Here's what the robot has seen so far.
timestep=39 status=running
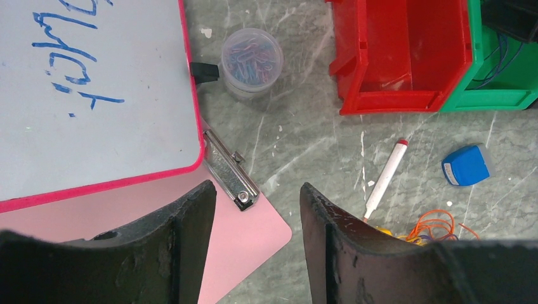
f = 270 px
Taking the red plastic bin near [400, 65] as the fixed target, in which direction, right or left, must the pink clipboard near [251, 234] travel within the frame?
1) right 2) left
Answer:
1) right
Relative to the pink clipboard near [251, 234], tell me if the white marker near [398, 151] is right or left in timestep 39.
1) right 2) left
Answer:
1) right
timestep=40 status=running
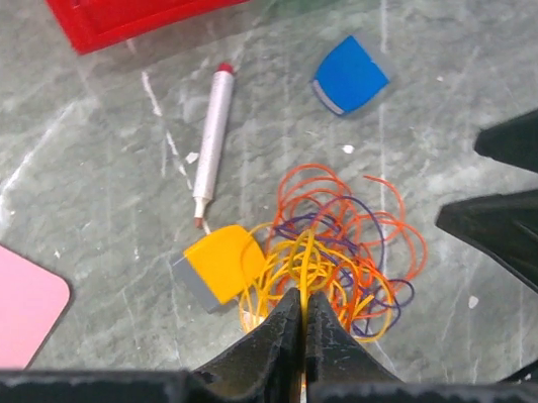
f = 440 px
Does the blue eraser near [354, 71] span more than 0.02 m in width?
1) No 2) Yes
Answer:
2) Yes
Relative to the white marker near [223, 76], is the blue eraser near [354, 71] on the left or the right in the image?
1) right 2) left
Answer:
1) right
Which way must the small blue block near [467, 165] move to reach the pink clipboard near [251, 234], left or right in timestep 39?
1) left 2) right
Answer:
1) left
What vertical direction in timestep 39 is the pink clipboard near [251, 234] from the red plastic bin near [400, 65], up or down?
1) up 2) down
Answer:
2) down
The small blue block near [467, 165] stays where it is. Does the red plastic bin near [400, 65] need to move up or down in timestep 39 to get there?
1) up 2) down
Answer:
2) down
